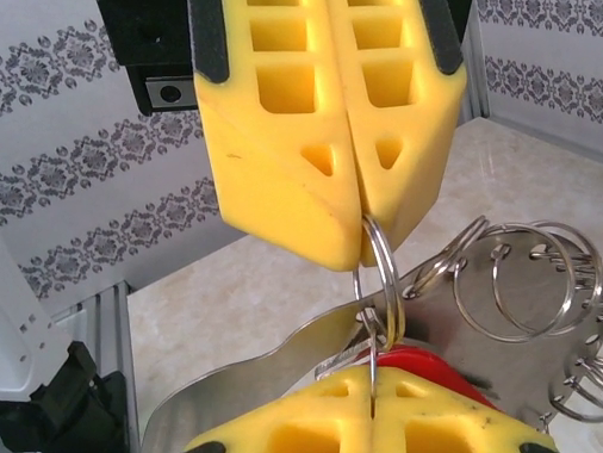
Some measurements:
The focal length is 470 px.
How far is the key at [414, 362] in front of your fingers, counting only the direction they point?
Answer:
0.3 in
